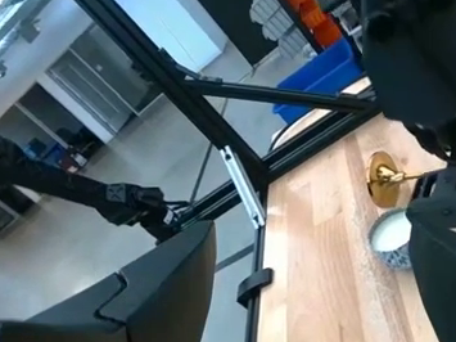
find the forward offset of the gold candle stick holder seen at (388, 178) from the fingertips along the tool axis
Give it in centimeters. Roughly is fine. 34 centimeters.
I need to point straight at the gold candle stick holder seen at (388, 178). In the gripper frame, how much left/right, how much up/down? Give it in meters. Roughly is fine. Right 0.12 meters, down 0.12 meters.
